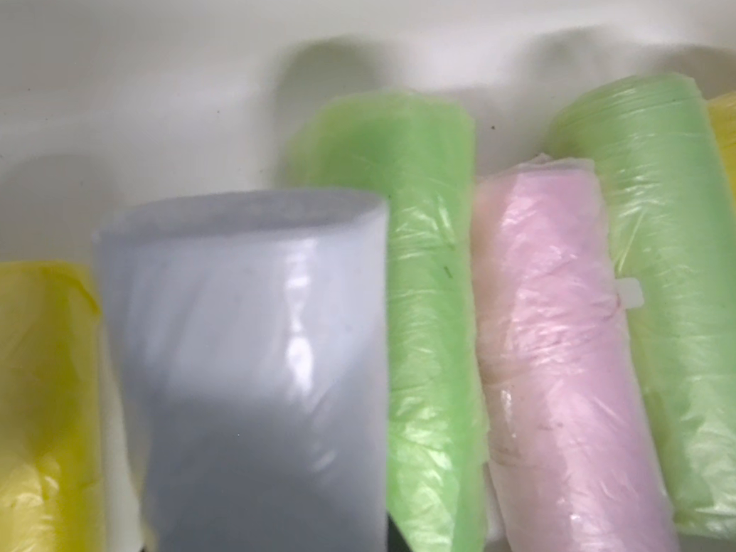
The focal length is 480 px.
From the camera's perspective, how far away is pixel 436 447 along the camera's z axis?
0.476 feet

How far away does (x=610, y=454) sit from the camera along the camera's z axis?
16.8 cm

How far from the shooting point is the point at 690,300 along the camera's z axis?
0.591 ft

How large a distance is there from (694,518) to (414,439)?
0.335 ft

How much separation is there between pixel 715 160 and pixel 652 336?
0.060 metres

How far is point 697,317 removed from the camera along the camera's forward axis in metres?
0.180

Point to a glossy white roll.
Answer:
(240,397)

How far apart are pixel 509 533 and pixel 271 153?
148 mm

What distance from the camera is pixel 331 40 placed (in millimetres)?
180

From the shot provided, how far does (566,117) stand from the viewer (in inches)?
7.51

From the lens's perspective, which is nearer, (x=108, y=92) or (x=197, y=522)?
(x=197, y=522)

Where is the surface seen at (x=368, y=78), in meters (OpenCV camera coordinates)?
(-0.001, -0.075, 0.195)

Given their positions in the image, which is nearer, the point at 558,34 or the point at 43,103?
the point at 43,103

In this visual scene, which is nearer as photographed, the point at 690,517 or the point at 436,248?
the point at 436,248

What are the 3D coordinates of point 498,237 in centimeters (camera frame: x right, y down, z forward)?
(3.8, -1.1, 15.9)

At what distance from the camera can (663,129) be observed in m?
0.182

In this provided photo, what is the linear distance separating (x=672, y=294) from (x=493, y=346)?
0.209ft

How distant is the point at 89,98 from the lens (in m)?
0.155
